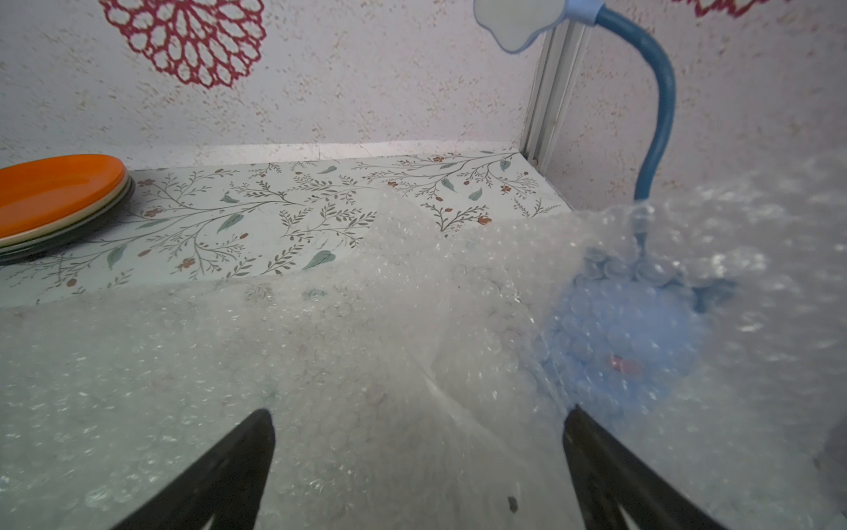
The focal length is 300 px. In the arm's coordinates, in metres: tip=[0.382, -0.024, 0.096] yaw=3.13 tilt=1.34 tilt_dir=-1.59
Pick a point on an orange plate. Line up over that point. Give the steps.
Orange plate: pixel (95, 175)
Where the gripper would land: (420, 505)
Offset right in the image: about -0.345 m
Offset up in the image: about 0.252 m
Image right, in the arm's axes = (cos(yaw), sin(yaw)) = (cos(3.13), sin(3.13)) = (-1.000, 0.012)
Image up, in the arm's axes = (-sin(yaw), cos(yaw)) = (-0.012, -1.000)
Move = offset right * image right + offset up * image up = -0.345 * (-1.000, 0.012) + 0.252 * (-0.012, -1.000) = (0.342, -0.256) m
Target = tip + move = (0.382, -0.024) + (0.342, -0.256) = (0.724, -0.280) m
Length of the move = sqrt(0.342^2 + (-0.256)^2) = 0.427 m
Lined up to begin with (within 0.02 m)? 0.427 >= 0.02, so no
